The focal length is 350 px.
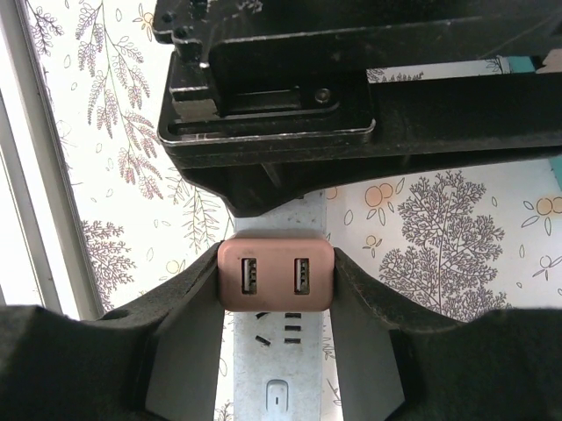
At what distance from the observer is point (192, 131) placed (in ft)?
0.261

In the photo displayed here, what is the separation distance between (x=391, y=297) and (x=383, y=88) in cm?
5.3

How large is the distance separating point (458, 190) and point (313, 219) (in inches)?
3.54

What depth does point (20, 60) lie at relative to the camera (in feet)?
0.601

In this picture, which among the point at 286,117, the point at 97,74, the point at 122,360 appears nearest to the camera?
the point at 122,360

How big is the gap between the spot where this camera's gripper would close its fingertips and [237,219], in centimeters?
2.6

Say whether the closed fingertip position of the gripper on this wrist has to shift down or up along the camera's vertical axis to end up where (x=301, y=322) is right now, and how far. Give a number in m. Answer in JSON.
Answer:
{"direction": "down", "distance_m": 0.035}

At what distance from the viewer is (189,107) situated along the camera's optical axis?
0.075m

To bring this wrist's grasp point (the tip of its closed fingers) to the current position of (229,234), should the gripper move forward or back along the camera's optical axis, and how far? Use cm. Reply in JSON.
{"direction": "forward", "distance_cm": 4.2}

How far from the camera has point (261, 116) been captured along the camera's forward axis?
79 millimetres

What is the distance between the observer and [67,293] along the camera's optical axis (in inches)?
7.65

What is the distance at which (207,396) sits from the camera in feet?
0.340

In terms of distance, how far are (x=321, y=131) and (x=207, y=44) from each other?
29 millimetres

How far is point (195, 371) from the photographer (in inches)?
3.51

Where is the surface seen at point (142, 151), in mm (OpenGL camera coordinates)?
(-76, 32, -187)

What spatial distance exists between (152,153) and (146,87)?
35 millimetres

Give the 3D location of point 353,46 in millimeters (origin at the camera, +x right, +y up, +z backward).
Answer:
(14, 32, -68)

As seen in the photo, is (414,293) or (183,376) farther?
(414,293)

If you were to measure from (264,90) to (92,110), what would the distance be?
0.145 metres

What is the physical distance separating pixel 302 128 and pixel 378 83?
0.026m

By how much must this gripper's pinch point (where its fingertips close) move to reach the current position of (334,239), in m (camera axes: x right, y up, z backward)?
(0.030, 0.002, -0.043)

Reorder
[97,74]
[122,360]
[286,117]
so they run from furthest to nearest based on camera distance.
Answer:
[97,74]
[286,117]
[122,360]

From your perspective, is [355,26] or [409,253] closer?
[355,26]

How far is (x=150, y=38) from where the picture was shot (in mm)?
182

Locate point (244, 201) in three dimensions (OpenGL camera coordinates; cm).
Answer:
(-1.6, 0.3, -14.2)

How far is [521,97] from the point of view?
8.1 cm

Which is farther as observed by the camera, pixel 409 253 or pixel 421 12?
pixel 409 253
